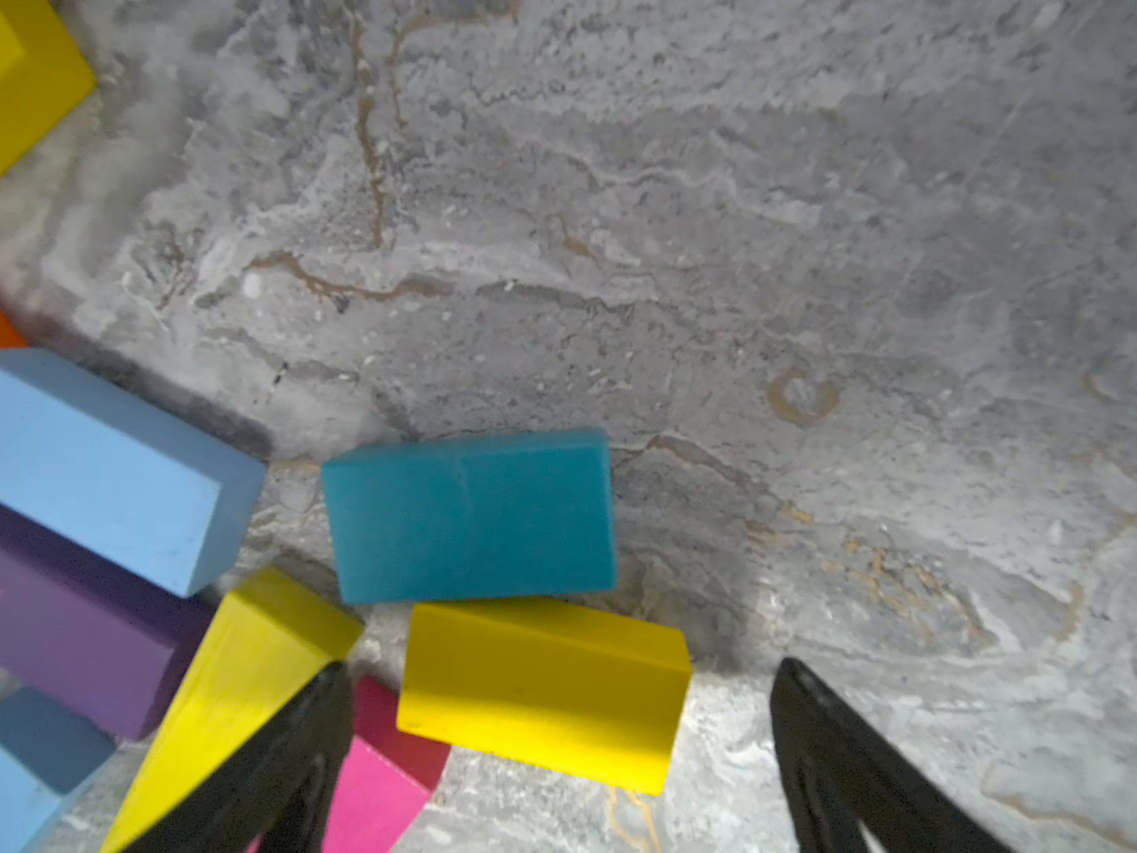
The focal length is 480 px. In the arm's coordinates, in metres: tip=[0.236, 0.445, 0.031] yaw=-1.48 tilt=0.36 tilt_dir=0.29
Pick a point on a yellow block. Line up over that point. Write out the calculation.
Yellow block: at (546, 684)
Where the gripper would land: (572, 673)
Gap right in the image: about -0.005 m
Gap up in the image: about -0.003 m
Image right, in the arm's axes = (cos(yaw), sin(yaw)) = (cos(-1.48), sin(-1.48)) = (0.091, -0.996)
Image up, in the arm's axes = (-sin(yaw), cos(yaw)) = (0.996, 0.091)
Move = gap right * image right + gap up * image up = -0.005 * (0.091, -0.996) + (-0.003) * (0.996, 0.091) = (-0.003, 0.005) m
New position = tip + move = (0.236, 0.445) + (-0.003, 0.005) = (0.233, 0.450) m
Length of the move = sqrt((-0.003)^2 + 0.005^2) = 0.006 m
Already lined up (within 0.02 m)? 0.006 < 0.02, so yes
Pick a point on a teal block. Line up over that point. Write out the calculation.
Teal block: at (472, 518)
Where the gripper would land: (572, 673)
Gap right in the image: about -0.021 m
Gap up in the image: about 0.030 m
Image right, in the arm's axes = (cos(yaw), sin(yaw)) = (cos(-1.48), sin(-1.48)) = (0.091, -0.996)
Image up, in the arm's axes = (-sin(yaw), cos(yaw)) = (0.996, 0.091)
Move = gap right * image right + gap up * image up = -0.021 * (0.091, -0.996) + 0.030 * (0.996, 0.091) = (0.028, 0.024) m
New position = tip + move = (0.236, 0.445) + (0.028, 0.024) = (0.264, 0.469) m
Length of the move = sqrt(0.028^2 + 0.024^2) = 0.037 m
Already lined up (within 0.02 m)? 0.037 >= 0.02, so no
